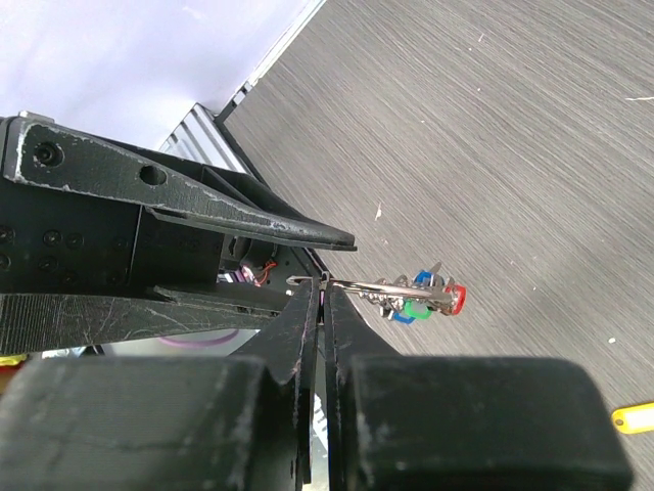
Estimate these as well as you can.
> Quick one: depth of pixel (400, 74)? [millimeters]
Estimated at 527 mm.
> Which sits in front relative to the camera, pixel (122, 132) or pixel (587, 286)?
That would be pixel (587, 286).
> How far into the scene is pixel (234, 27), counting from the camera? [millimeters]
That's 636 mm.
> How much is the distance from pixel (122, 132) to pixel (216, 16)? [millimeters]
Close to 246 mm.
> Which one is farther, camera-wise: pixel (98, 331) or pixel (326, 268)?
Farther: pixel (326, 268)
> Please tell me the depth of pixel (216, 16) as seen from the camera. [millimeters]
That's 608 mm.
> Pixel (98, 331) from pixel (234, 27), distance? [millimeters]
About 624 mm apart.
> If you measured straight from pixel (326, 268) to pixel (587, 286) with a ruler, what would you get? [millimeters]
Somewhere around 295 mm.
